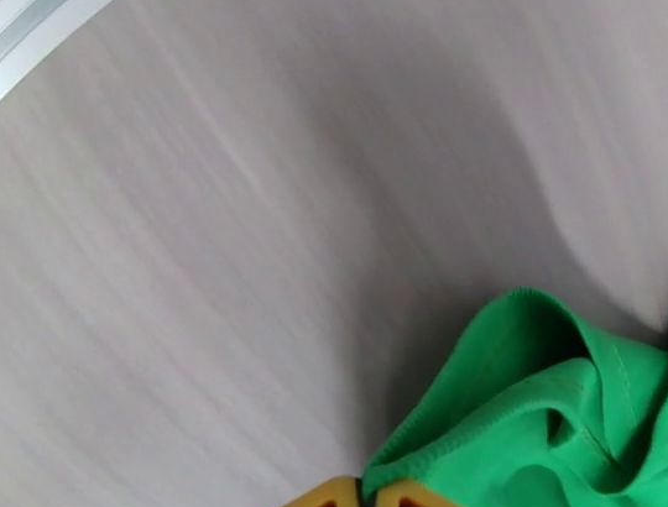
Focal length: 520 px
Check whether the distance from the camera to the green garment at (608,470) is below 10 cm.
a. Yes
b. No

b. No

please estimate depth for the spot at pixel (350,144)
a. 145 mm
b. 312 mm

a. 145 mm

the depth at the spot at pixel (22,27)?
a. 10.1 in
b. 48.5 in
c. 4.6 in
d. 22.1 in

c. 4.6 in

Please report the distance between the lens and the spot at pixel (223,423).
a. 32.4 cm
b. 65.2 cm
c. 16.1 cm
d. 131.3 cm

c. 16.1 cm

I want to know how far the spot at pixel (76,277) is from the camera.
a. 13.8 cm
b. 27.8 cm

a. 13.8 cm

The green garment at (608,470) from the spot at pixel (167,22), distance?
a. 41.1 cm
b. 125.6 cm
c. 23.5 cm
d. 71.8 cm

c. 23.5 cm

